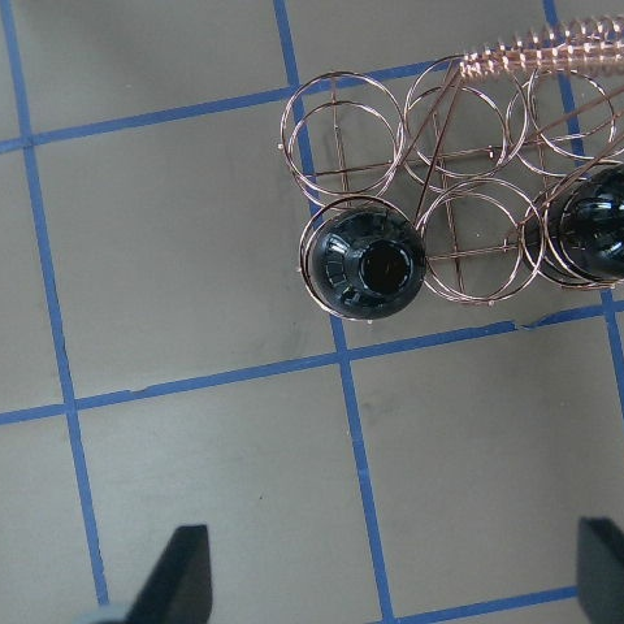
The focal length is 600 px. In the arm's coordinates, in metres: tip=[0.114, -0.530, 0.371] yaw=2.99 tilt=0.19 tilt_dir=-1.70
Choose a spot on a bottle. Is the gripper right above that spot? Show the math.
Bottle: pixel (365, 260)
Spot straight below the gripper: (363, 409)
Offset right in the picture ≈ -0.001 m
Offset up in the picture ≈ 0.090 m
Picture right, in the arm's axes = (cos(yaw), sin(yaw)) = (cos(2.99), sin(2.99)) = (-0.989, 0.151)
Picture up, in the arm's axes = (-sin(yaw), cos(yaw)) = (-0.151, -0.989)
Move = offset right · picture right + offset up · picture up = -0.001 · (-0.989, 0.151) + 0.090 · (-0.151, -0.989) = (-0.013, -0.089) m
Goal = tip + move = (0.114, -0.530) + (-0.013, -0.089) = (0.101, -0.619) m
Length of the move = √((-0.013)² + (-0.089)²) = 0.090 m
Lined up (within 0.02 m)? 0.090 ≥ 0.02, so no
